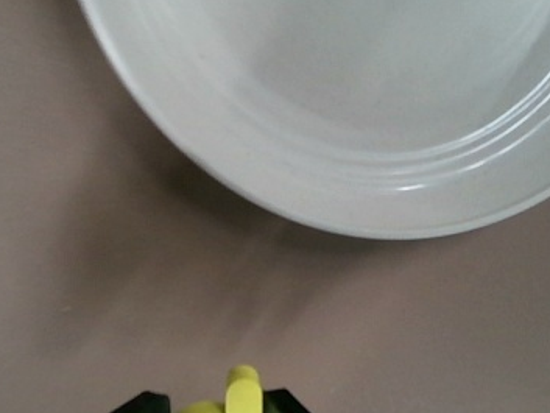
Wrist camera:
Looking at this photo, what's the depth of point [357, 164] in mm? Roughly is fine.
190 millimeters.

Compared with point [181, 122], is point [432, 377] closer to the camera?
No.

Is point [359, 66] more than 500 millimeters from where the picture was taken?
No.

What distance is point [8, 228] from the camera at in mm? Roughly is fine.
174 millimeters.

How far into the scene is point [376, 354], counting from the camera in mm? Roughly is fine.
222 millimeters.

